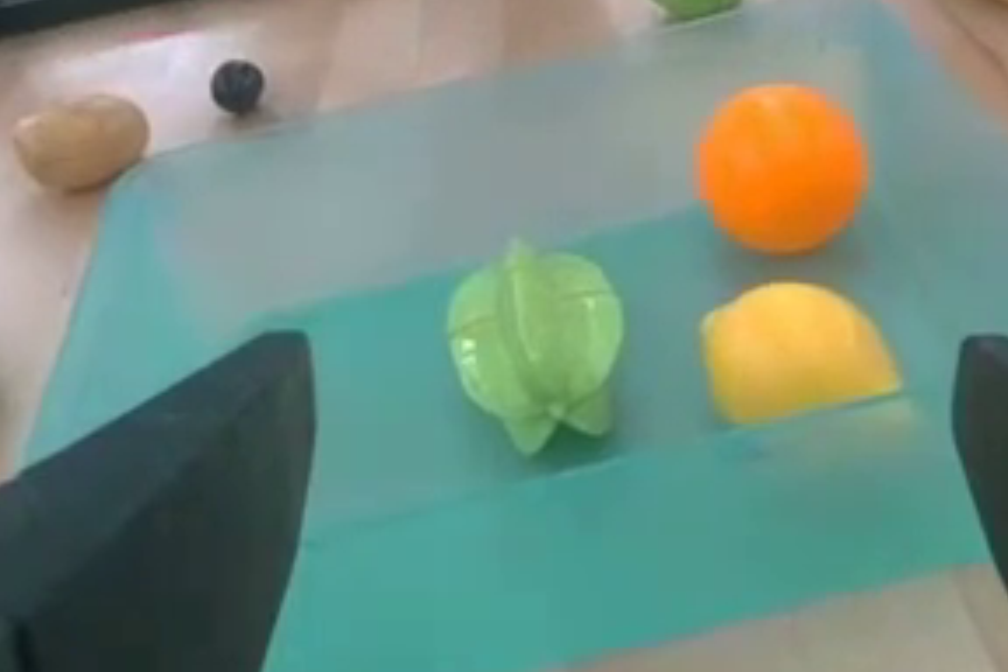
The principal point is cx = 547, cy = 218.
Suppose the camera sits at the origin with axes x right, y down, z forward. Where, in mm, is the yellow lemon? (65, 39, 288)
